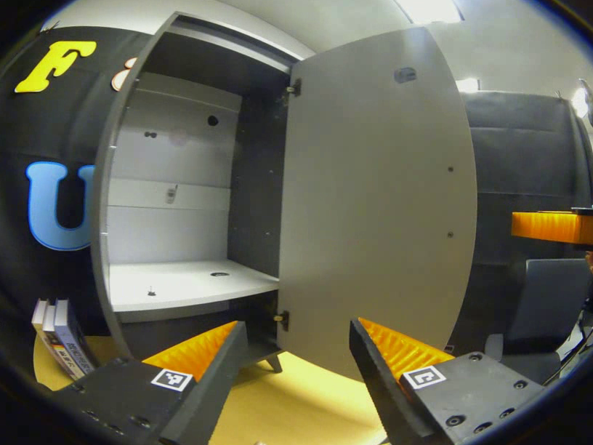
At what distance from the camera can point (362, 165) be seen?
0.356 metres

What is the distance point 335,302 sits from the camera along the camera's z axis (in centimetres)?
39.0

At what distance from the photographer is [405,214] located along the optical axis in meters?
0.309

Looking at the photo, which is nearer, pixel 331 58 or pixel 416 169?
pixel 416 169

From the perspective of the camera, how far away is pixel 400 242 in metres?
0.314

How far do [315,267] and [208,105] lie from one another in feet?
1.990

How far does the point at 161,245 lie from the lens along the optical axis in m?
0.555

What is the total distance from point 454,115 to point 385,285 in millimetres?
307

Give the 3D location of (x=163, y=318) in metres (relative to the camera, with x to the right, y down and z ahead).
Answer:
(-0.374, 0.313, 0.531)

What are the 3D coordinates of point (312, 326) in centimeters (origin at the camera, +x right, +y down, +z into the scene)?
(3.3, 23.8, 42.4)

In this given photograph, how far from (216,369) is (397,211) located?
0.313 meters

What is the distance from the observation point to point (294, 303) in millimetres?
459

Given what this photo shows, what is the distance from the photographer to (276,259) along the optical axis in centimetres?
51.1

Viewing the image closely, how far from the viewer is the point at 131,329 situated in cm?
43.3

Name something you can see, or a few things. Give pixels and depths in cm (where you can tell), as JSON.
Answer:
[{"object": "white shelf", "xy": [180, 286], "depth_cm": 38.3}, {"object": "cabinet", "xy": [173, 188], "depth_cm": 55.8}, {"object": "yellow worktop", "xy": [296, 406]}]

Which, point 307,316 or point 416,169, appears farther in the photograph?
point 307,316

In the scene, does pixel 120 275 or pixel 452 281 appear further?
pixel 120 275

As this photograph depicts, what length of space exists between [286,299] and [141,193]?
46.5cm
